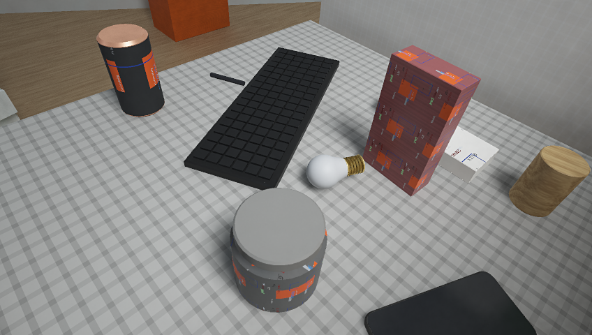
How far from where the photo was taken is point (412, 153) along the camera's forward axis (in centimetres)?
42.6

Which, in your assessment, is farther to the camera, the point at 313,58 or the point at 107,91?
the point at 313,58

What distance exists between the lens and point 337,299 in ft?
1.172

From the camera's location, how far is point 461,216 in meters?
0.444

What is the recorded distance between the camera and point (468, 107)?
61.9cm

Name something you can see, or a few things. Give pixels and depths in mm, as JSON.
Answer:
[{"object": "cylinder", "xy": [548, 181], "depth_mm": 413}, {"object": "keyboard", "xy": [265, 121], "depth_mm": 528}, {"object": "box", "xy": [417, 116], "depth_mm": 398}, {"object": "can", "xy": [132, 68], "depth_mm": 480}]

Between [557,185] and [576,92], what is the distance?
252 millimetres

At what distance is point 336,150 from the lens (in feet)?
1.696

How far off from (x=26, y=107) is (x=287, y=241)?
199.3 centimetres

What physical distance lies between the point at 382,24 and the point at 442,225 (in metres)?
0.505

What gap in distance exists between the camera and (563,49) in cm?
54.5

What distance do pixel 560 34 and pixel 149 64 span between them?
0.628 m

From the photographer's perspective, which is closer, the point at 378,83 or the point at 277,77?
the point at 277,77

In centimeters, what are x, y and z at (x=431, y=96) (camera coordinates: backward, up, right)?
(-37.2, 7.6, 14.6)

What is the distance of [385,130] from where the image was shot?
1.461 ft

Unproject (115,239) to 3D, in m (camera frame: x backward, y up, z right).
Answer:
(-0.388, -0.081, -0.203)

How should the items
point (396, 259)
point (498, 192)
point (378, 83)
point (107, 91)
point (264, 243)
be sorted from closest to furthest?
point (264, 243) < point (396, 259) < point (498, 192) < point (107, 91) < point (378, 83)

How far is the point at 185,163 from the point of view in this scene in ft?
1.529
